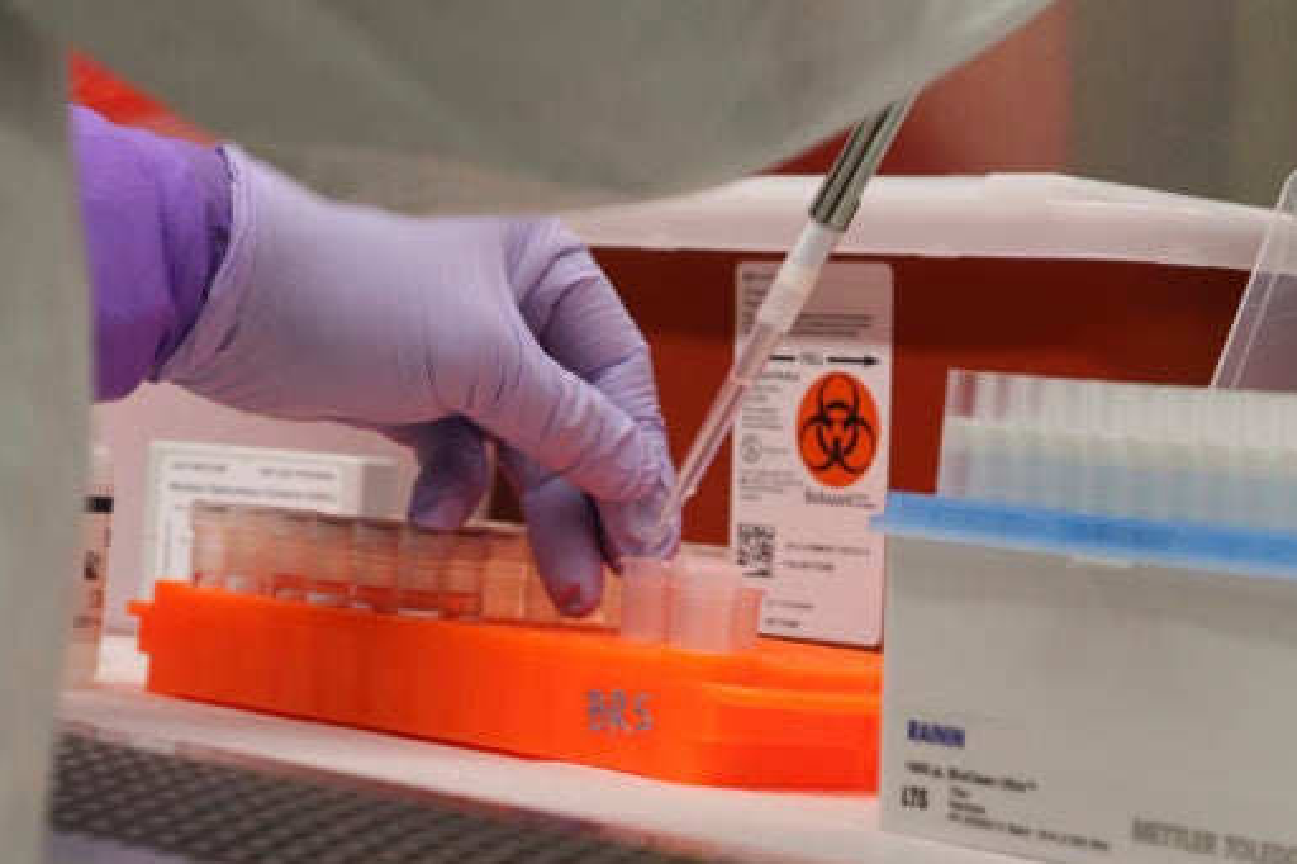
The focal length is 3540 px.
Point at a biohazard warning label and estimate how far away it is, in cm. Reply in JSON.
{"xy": [816, 459], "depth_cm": 113.0}
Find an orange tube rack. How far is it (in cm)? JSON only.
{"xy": [528, 687], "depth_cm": 102.9}
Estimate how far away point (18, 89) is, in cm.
66.3
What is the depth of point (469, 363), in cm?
106.3
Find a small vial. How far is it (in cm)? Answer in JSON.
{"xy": [92, 571], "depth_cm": 111.0}
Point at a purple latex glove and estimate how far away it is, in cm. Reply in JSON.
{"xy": [444, 363], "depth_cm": 106.1}
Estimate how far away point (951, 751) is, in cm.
89.7
